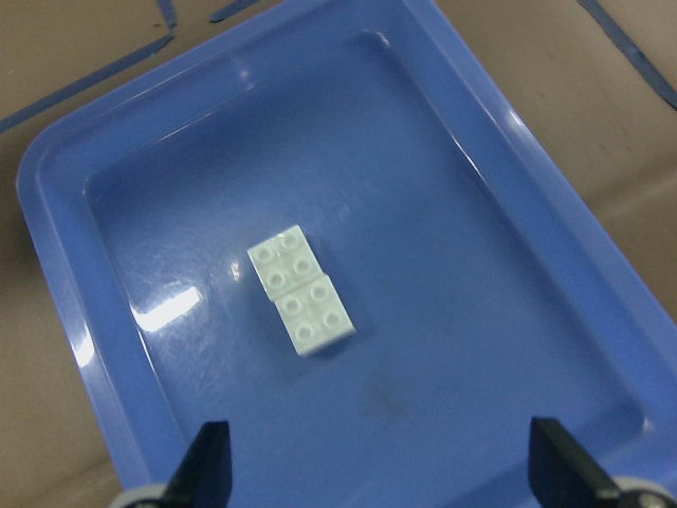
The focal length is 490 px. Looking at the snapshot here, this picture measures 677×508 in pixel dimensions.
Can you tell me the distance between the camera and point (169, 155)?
12.39 inches

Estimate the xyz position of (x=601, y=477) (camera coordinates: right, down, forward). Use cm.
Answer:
(5.9, 5.1, 11.1)

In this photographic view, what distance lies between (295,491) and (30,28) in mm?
368

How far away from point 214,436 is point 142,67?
11.37 inches

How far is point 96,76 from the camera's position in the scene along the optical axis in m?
0.340

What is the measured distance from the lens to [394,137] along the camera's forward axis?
0.299 meters

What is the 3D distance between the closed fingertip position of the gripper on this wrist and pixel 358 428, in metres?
0.103

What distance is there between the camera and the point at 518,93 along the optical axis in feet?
0.981

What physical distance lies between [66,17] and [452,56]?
28.3cm

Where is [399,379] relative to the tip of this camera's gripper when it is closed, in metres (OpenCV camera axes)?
(0.019, 0.009, 0.102)

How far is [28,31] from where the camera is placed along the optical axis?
1.171 feet

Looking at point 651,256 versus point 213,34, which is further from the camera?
point 213,34

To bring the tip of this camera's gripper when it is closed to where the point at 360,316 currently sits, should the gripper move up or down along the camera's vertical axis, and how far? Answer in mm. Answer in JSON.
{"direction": "up", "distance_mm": 23}

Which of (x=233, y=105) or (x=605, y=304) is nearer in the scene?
(x=605, y=304)

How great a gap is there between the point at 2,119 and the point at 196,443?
1.052ft

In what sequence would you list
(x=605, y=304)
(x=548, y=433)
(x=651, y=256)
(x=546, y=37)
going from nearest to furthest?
(x=548, y=433) < (x=605, y=304) < (x=651, y=256) < (x=546, y=37)

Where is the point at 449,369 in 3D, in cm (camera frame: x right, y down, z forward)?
(5.7, 6.1, 26.0)

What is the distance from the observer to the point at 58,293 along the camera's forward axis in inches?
10.54

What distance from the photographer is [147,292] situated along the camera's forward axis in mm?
292

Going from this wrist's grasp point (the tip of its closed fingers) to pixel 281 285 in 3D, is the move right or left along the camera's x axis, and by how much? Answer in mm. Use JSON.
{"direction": "left", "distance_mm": 43}

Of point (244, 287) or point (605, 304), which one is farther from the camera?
point (244, 287)

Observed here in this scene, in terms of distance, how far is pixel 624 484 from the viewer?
219 mm

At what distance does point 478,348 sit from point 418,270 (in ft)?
0.173

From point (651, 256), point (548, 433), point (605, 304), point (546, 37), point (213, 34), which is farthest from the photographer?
point (213, 34)

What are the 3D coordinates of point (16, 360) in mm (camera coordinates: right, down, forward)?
(-192, 63, 290)

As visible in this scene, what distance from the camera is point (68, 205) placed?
0.998 feet

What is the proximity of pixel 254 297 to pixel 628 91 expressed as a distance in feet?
0.828
